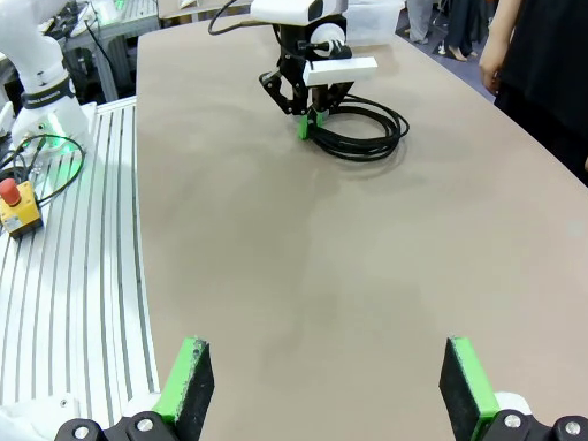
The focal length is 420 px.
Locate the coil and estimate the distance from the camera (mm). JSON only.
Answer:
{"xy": [357, 129], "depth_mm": 603}

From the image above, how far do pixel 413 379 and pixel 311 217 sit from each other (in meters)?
0.216

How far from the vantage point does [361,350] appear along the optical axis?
34.9cm

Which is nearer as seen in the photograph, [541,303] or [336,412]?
[336,412]

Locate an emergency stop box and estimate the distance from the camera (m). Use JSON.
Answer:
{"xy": [16, 206], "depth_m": 0.652}

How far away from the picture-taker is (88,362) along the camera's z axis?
499mm

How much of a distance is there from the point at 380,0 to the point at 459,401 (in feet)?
2.758

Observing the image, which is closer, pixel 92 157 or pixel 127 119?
pixel 92 157

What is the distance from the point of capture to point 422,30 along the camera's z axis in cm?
307.8

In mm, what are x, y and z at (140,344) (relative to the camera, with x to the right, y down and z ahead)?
(-207, 164, 516)

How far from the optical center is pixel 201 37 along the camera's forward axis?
94.0cm

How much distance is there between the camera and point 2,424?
12.83 inches

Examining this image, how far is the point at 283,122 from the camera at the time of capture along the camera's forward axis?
0.621 m

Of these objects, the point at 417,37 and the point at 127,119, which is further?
the point at 417,37

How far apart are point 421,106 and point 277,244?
0.379 metres

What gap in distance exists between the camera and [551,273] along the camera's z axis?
40.0 cm

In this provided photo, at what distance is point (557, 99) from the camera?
2.366ft

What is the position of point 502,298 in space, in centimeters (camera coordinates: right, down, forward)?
(21.2, 7.7, 38.1)

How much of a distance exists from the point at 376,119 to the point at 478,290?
0.328 m
